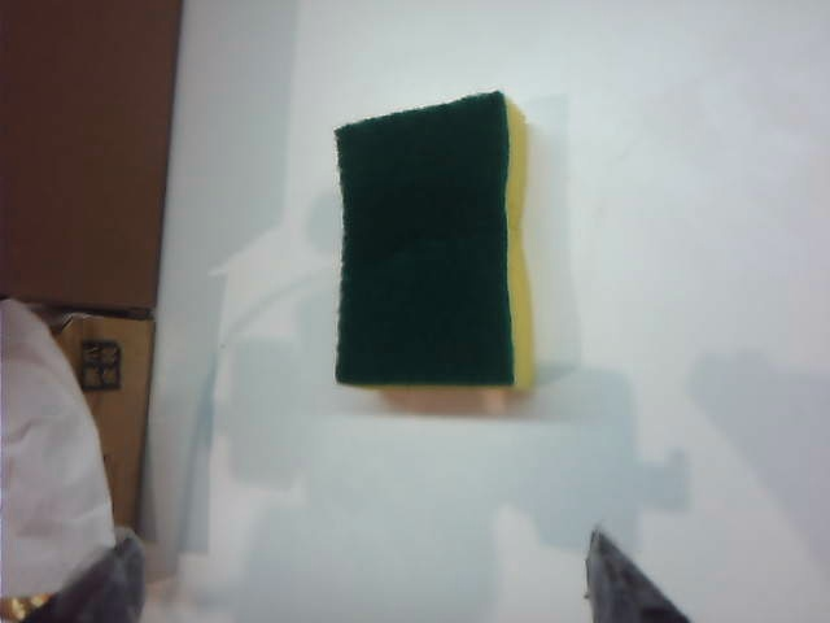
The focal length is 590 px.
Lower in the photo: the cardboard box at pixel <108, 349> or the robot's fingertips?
In the photo, the robot's fingertips appear lower than the cardboard box at pixel <108, 349>.
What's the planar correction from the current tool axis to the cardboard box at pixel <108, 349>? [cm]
Move the gripper 14.3 cm left and 8.1 cm down.
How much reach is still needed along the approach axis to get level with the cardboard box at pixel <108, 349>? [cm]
Something like 16.4 cm.
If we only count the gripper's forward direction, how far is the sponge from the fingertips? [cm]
The sponge: 12.5 cm.
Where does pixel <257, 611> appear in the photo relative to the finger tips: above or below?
Pixel <257, 611> appears below the finger tips in the photo.
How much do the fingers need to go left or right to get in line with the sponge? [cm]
About 1.0 cm right, I think.
